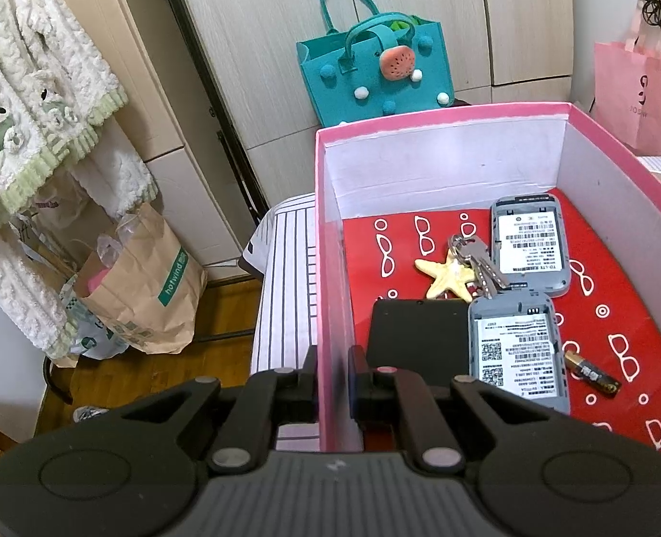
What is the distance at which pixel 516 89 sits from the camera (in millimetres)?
874

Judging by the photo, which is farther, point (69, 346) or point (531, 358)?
point (69, 346)

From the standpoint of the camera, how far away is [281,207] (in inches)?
14.97

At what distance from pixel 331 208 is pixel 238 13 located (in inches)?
26.68

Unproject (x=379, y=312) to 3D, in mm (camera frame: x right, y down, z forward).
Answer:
(32, 29, 231)

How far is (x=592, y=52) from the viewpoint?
2.372 ft

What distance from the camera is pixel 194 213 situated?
1.08 metres

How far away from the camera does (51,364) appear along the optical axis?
101.1cm

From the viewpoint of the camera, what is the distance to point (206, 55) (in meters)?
0.67

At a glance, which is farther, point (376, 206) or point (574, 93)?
point (574, 93)

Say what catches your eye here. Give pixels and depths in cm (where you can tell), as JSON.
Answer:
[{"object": "black case", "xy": [414, 332], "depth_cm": 21.5}, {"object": "yellow starfish", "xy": [446, 276], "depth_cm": 24.5}, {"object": "pink box", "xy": [330, 281]}, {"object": "small battery", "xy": [592, 373], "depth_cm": 16.3}]

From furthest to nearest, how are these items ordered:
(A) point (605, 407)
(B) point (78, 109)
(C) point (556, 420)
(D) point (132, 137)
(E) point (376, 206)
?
(D) point (132, 137)
(B) point (78, 109)
(E) point (376, 206)
(A) point (605, 407)
(C) point (556, 420)

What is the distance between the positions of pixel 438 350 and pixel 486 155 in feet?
0.51

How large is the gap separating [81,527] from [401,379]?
0.09m

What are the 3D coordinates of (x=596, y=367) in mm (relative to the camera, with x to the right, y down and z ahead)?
(158, 59, 164)

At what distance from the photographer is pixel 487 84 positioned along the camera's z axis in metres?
0.85

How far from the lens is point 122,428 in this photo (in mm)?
60

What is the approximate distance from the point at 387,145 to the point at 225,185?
95.5 cm
